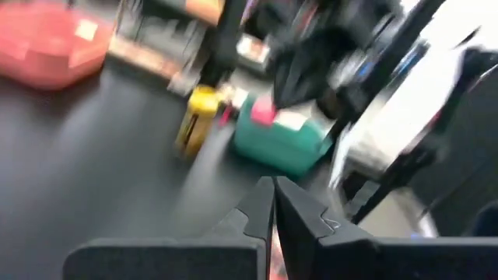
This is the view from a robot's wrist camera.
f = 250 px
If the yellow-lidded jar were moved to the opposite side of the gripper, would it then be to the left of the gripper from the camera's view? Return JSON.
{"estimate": "no"}

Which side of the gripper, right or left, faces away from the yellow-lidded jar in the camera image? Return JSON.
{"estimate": "right"}

